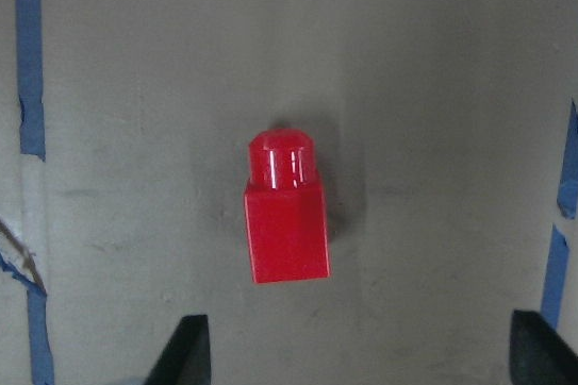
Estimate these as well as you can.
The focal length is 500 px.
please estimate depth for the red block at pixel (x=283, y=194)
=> 18.9 cm.
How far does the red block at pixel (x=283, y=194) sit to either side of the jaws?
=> Left 2.6 cm.
